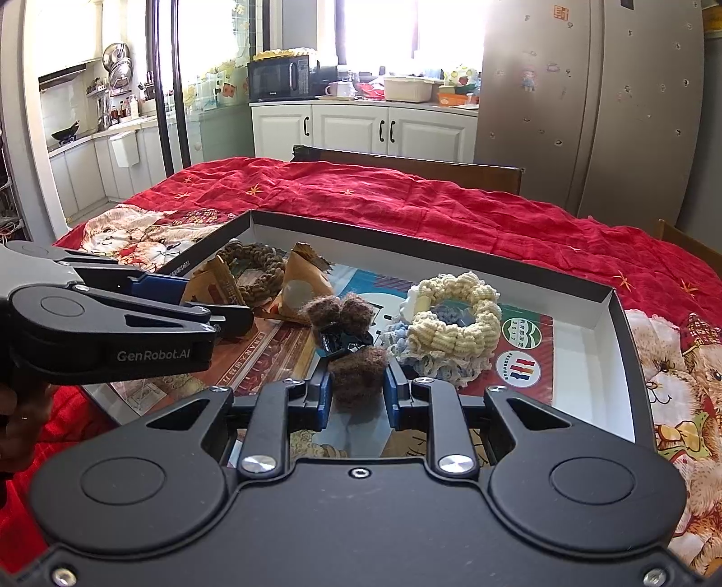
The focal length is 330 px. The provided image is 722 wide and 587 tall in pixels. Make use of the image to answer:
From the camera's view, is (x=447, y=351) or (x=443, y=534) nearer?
(x=443, y=534)

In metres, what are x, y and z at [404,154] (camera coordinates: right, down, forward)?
(0.234, -0.658, 1.607)

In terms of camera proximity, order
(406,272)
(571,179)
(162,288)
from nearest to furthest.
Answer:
(162,288), (406,272), (571,179)

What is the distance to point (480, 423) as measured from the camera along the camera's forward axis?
0.08 meters

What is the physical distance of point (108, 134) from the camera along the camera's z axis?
224.6cm

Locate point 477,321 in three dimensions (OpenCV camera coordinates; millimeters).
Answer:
(65, 20, 176)

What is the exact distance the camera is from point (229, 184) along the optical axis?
46.5 cm

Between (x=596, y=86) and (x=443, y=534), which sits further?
(x=596, y=86)

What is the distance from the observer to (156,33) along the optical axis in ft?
3.62

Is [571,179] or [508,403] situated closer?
[508,403]

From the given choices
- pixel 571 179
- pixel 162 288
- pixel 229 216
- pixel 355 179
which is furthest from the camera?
pixel 571 179

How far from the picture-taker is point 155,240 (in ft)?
1.13

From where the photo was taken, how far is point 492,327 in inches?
6.74

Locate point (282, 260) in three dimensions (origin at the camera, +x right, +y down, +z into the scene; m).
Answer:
(-0.059, -0.018, 0.259)

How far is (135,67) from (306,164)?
3.74 metres

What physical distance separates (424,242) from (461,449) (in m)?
0.20

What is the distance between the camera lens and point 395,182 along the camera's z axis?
43.9 centimetres

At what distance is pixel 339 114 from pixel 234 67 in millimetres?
855

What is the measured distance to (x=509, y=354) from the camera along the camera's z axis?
19.5 centimetres

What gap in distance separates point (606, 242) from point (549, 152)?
0.89m

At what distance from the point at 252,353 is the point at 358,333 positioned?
0.09m

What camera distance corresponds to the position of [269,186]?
44.6cm

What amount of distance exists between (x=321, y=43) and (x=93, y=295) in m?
2.28
